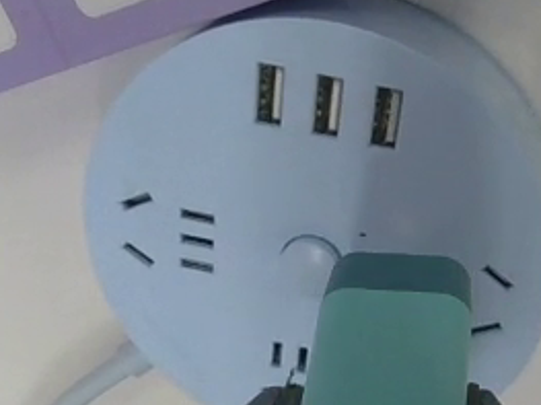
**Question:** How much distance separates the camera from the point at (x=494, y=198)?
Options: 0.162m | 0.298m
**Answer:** 0.162m

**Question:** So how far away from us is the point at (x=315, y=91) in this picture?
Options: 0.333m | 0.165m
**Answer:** 0.165m

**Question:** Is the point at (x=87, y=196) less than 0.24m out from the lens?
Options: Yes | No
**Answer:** Yes

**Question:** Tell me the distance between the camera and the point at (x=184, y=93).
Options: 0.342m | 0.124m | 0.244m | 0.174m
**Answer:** 0.174m

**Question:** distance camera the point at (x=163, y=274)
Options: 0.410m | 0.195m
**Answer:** 0.195m

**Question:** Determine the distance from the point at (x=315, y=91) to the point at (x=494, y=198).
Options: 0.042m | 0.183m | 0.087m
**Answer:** 0.042m

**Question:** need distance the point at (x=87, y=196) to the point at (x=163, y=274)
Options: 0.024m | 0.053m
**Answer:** 0.024m

